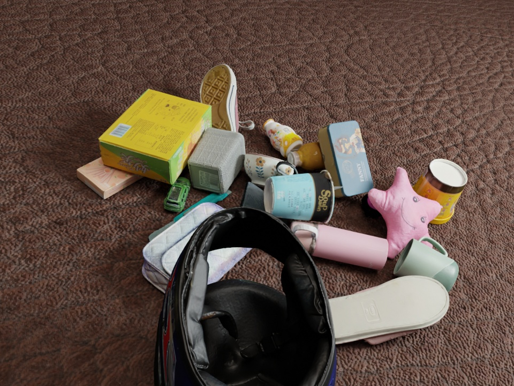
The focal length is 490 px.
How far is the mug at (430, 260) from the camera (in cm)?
99.3
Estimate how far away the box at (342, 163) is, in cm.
112.5
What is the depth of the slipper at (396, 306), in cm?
90.0
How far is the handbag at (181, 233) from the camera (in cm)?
89.5
